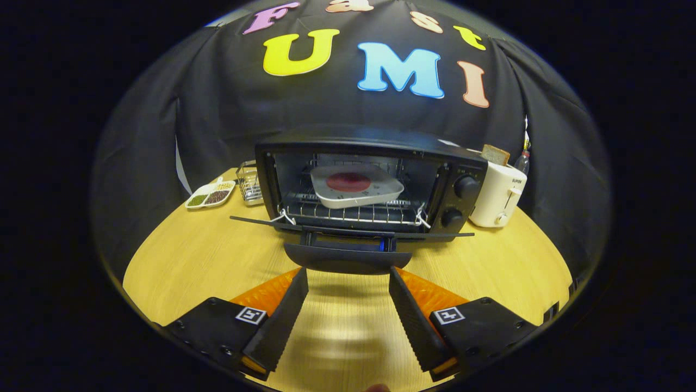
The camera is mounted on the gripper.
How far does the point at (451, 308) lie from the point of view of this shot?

6.6 cm.

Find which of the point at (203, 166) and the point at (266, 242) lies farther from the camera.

The point at (203, 166) is more distant.

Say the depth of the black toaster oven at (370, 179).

30.6 cm.

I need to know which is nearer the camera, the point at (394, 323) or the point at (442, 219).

Going with the point at (394, 323).

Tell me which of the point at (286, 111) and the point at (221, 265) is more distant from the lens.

The point at (286, 111) is the more distant one.

